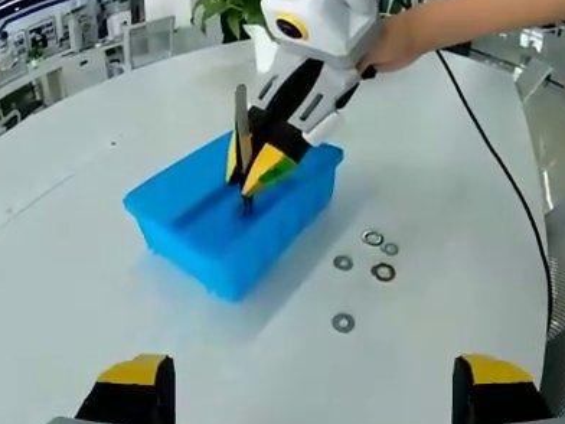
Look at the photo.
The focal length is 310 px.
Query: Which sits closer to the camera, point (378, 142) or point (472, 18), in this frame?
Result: That's point (472, 18).
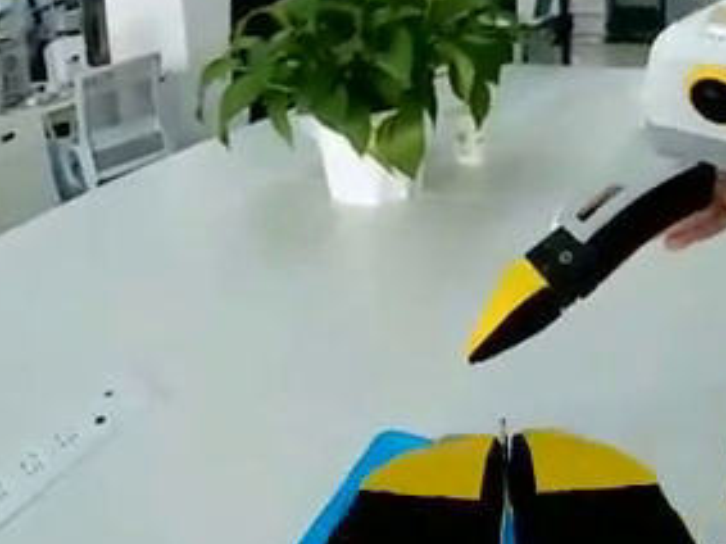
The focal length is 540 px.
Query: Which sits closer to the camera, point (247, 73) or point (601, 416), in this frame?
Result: That's point (601, 416).
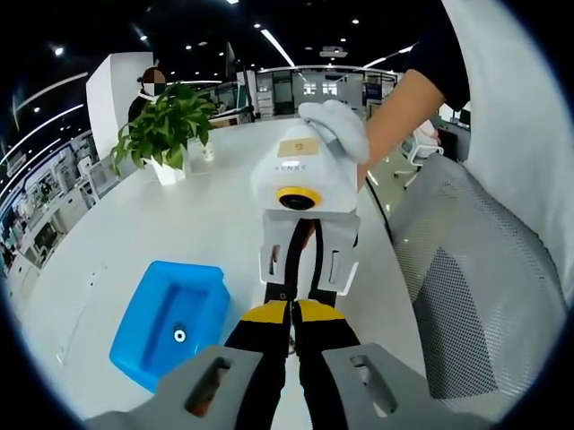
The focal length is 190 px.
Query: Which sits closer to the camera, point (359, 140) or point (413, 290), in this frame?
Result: That's point (359, 140).
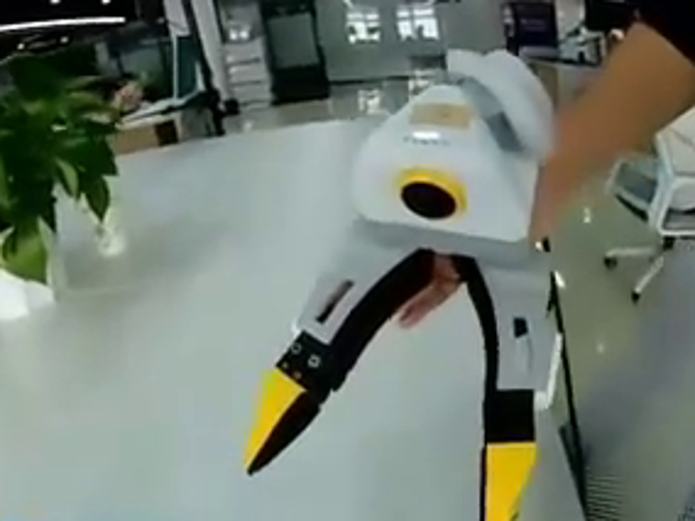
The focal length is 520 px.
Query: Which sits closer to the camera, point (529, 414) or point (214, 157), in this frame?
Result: That's point (529, 414).
